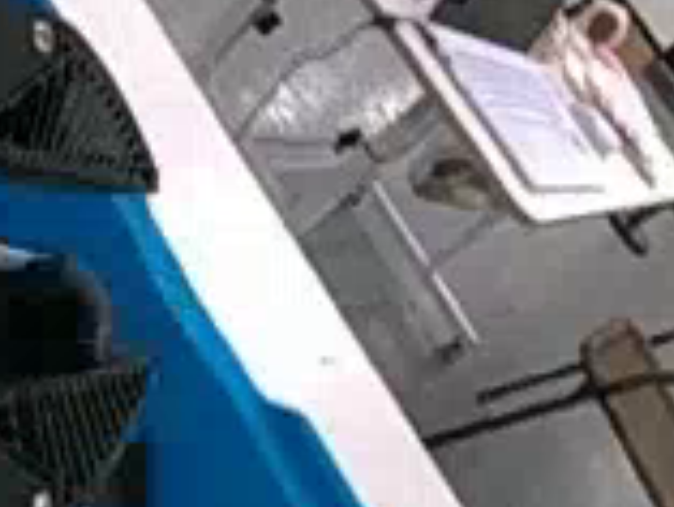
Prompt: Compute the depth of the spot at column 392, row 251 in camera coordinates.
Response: Approximately 2.40 m

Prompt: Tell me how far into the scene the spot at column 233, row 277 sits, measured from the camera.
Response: Approximately 0.43 m

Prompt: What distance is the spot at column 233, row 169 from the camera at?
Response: Approximately 0.49 m

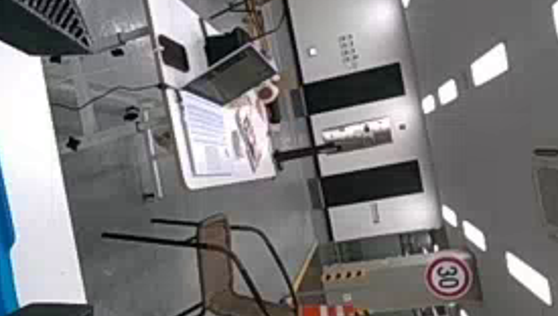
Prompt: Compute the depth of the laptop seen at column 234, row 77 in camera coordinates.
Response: Approximately 1.33 m

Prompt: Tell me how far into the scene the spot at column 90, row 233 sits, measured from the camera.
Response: Approximately 1.80 m

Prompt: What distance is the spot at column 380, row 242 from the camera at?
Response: Approximately 10.01 m

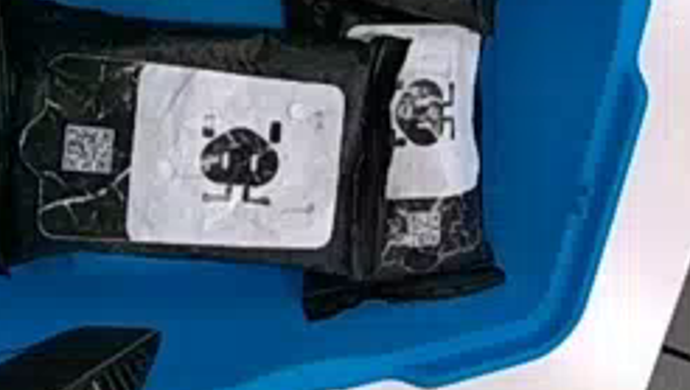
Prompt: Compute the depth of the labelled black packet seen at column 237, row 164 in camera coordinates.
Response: Approximately 0.20 m

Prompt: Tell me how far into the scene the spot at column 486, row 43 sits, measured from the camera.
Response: Approximately 0.26 m

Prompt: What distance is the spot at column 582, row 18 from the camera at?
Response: Approximately 0.22 m

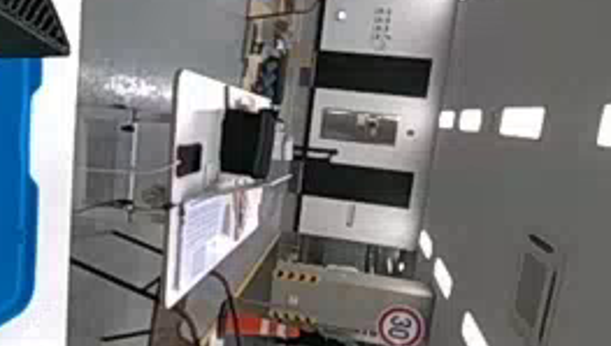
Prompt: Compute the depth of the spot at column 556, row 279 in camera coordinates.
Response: Approximately 3.92 m

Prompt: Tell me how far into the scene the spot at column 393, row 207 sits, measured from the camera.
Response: Approximately 10.10 m

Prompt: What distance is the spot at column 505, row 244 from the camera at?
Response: Approximately 5.23 m

